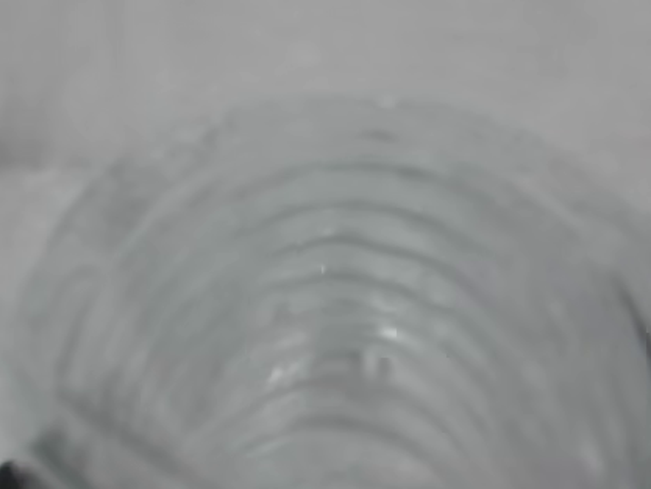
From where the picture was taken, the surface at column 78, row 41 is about 40 cm away.
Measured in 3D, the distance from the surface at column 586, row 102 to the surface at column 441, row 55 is 8 cm.
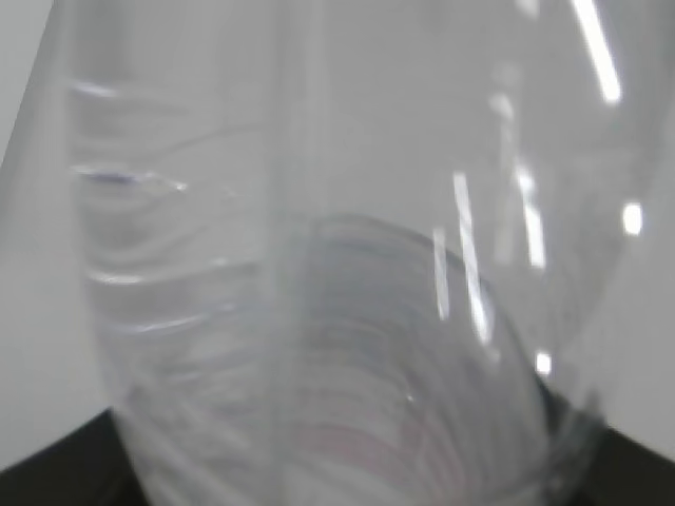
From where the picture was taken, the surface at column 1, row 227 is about 42 cm away.
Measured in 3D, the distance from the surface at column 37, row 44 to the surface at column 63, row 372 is 30 cm.
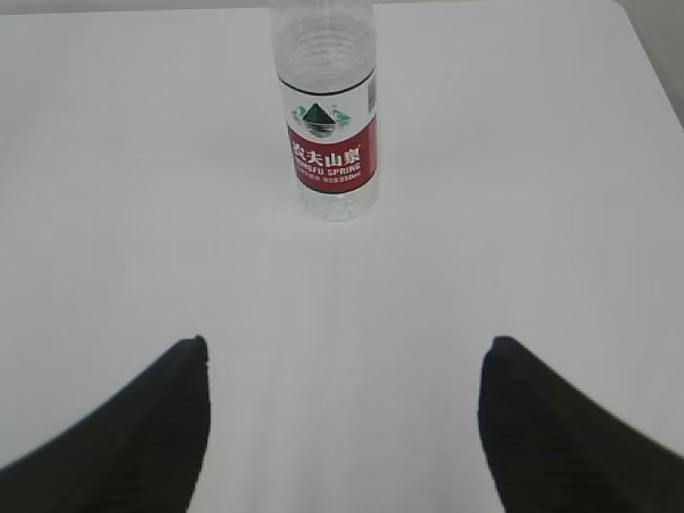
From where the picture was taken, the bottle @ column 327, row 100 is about 34 cm away.
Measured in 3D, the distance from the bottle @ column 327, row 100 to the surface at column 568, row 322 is 21 cm.
